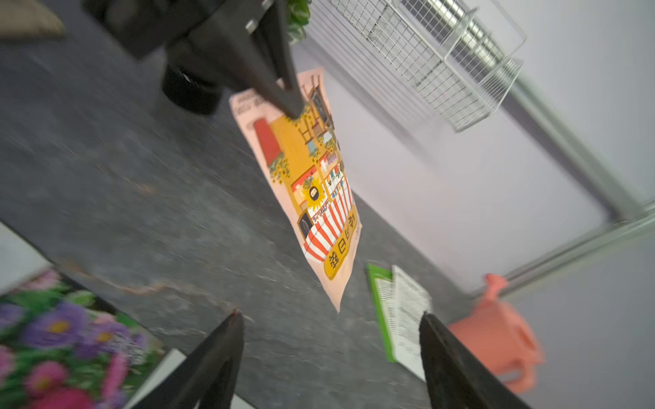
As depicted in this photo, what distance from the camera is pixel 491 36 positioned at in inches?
15.57

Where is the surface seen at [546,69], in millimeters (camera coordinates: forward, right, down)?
(406, 386, -215)

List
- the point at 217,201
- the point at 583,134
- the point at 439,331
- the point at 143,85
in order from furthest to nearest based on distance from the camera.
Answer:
1. the point at 583,134
2. the point at 143,85
3. the point at 217,201
4. the point at 439,331

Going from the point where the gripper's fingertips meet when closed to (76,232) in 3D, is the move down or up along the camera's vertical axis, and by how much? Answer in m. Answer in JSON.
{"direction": "up", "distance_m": 0.022}

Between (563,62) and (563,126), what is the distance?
0.349 ft

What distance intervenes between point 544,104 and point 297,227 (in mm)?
528

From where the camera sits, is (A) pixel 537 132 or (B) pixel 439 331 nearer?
(B) pixel 439 331

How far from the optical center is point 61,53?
308 mm

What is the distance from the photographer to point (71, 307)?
0.173 meters

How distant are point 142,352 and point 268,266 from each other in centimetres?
14.2

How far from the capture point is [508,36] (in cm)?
39.5

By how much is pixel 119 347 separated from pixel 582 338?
2.590 feet

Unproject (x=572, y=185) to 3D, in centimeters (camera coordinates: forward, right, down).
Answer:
(49.2, 52.3, -2.6)

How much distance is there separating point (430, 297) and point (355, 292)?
0.225 m

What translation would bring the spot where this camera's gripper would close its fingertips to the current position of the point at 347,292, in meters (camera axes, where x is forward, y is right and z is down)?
(0.264, 0.028, 0.086)

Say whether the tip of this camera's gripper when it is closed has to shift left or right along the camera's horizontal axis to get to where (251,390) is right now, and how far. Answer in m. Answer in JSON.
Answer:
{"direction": "left", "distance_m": 0.072}

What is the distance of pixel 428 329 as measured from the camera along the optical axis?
84 millimetres

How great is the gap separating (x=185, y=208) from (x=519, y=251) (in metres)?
0.729

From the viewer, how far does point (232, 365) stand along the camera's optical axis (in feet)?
0.294

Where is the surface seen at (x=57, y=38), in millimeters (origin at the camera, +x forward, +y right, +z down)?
(320, -380, -209)

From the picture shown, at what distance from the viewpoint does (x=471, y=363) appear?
0.063 m

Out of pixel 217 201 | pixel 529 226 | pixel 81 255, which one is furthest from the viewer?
pixel 529 226

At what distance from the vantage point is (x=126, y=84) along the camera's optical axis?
1.131 feet

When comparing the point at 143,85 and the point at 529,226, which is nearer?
the point at 143,85

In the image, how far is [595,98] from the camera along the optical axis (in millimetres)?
410

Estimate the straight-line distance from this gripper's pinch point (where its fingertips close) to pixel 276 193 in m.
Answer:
0.077

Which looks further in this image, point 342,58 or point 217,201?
point 342,58
